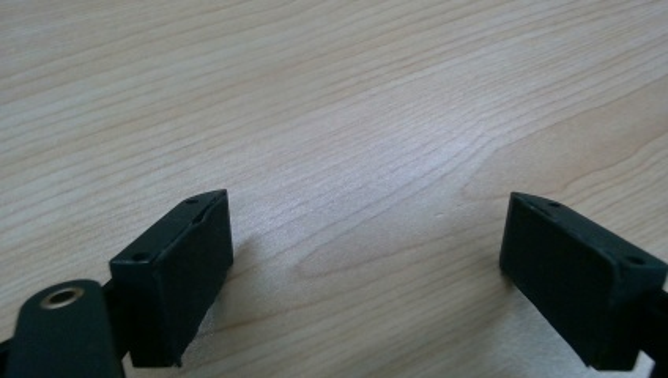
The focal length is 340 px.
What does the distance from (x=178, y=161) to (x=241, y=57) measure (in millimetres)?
53

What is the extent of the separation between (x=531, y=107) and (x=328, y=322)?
4.27 inches

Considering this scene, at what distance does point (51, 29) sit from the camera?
150 millimetres

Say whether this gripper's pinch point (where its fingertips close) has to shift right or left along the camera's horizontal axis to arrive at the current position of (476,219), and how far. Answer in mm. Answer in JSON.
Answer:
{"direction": "right", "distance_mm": 36}

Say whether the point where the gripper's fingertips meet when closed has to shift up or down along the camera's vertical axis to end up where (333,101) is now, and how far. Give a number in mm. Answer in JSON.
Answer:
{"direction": "up", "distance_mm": 41}

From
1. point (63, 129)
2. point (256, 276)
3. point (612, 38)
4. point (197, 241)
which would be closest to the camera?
point (197, 241)

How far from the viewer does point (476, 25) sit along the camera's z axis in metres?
0.151

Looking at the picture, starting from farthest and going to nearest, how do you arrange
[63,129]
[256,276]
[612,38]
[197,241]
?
[612,38] > [63,129] > [256,276] > [197,241]

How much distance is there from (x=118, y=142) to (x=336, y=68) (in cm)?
8.7

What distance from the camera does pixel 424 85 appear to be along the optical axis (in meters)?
0.135

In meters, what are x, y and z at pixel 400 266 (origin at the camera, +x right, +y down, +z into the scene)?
(0.020, 0.023, 0.103)

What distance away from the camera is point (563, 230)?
70mm

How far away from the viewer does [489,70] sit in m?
0.139

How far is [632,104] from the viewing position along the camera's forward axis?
13.1 centimetres

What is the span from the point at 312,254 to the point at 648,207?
0.111 m

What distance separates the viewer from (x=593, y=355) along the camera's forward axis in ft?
0.212

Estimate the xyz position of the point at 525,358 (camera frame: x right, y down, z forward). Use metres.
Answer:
(0.052, 0.046, 0.092)

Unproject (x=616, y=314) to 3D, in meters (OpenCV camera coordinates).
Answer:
(0.051, 0.022, 0.061)

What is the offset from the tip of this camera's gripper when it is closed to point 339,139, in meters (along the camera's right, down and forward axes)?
(-0.008, -0.025, 0.010)

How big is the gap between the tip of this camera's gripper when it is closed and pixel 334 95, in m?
0.049

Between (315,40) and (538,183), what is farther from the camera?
(315,40)

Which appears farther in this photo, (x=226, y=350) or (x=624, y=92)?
(x=624, y=92)

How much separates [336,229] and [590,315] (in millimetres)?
66

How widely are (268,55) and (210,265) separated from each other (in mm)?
97

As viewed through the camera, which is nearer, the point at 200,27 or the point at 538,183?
the point at 538,183

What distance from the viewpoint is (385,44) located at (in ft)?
0.476

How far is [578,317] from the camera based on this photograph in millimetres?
67
